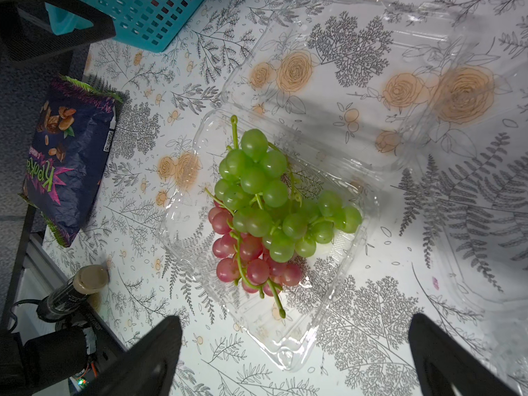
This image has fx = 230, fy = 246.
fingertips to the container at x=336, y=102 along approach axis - 6.5 inches
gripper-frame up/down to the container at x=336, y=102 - up: 2.5 inches
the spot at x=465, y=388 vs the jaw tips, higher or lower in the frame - lower
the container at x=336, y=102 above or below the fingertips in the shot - above
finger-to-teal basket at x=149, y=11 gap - 14.3 inches
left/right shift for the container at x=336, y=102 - right: 1.5 inches
